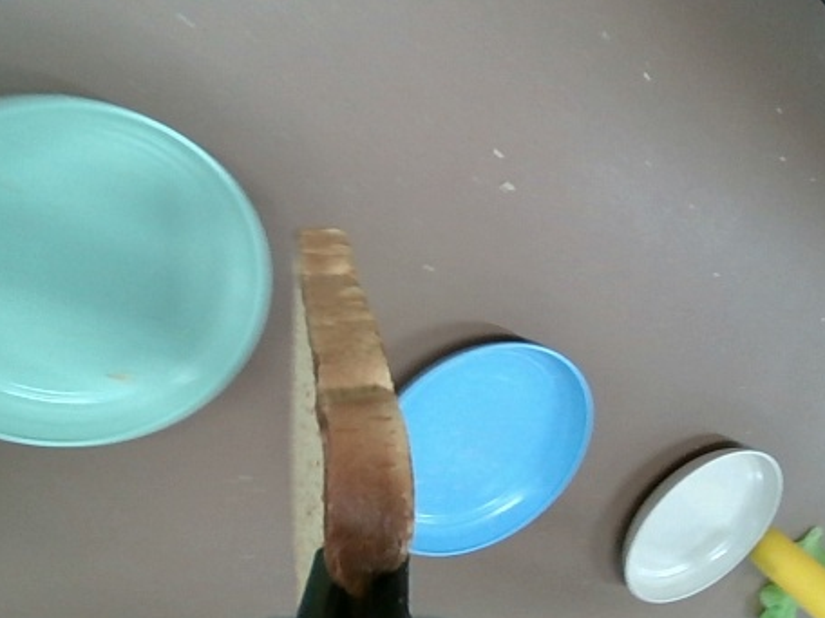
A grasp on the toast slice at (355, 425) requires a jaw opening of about 1.7cm.
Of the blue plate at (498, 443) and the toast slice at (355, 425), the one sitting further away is the blue plate.
